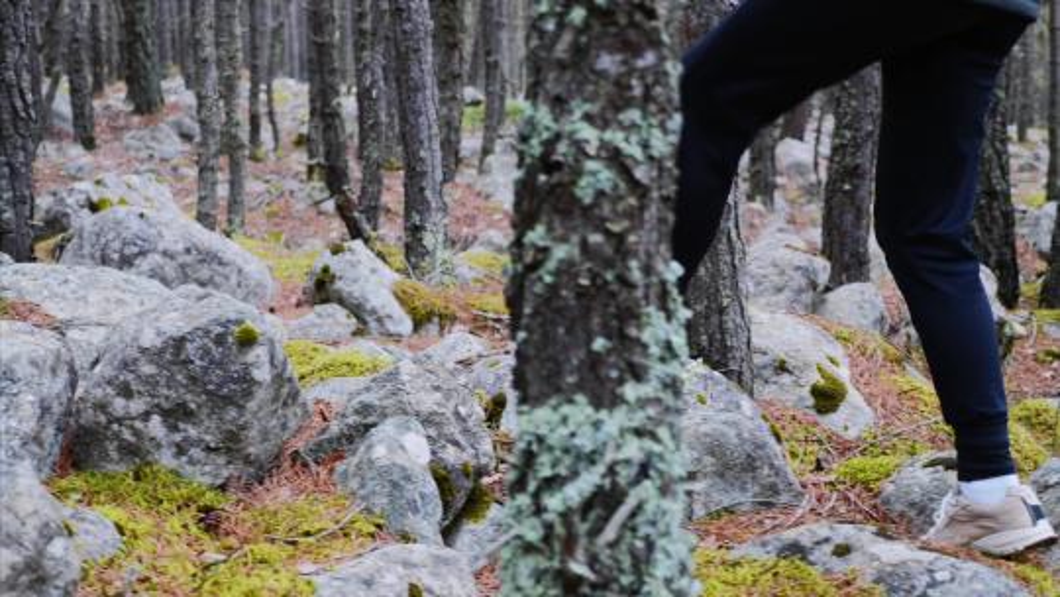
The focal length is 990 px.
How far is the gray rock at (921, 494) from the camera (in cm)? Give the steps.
Edge pixels: (949, 452), (897, 522)
Actual size: about 26.3 cm
Size in pixels = sqrt((949 - 897)^2 + (522 - 452)^2) = 87 px
Distance = focal length * actual size / size in pixels = 990 * 26.3 / 87 = 299.3 cm
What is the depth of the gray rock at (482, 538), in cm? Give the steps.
Edge pixels: (456, 551), (505, 509)
Actual size: about 20.0 cm
Size in pixels = sqrt((505 - 456)^2 + (551 - 509)^2) = 65 px
Distance = focal length * actual size / size in pixels = 990 * 20.0 / 65 = 304.6 cm
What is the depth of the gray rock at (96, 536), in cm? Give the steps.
Edge pixels: (76, 506), (98, 560)
Actual size: about 14.1 cm
Size in pixels = sqrt((98 - 76)^2 + (560 - 506)^2) = 58 px
Distance = focal length * actual size / size in pixels = 990 * 14.1 / 58 = 240.7 cm
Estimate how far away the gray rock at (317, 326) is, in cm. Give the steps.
Edge pixels: (284, 324), (358, 324)
Actual size: about 41.6 cm
Size in pixels = 358 - 284 = 74 px
Distance = focal length * actual size / size in pixels = 990 * 41.6 / 74 = 556.5 cm
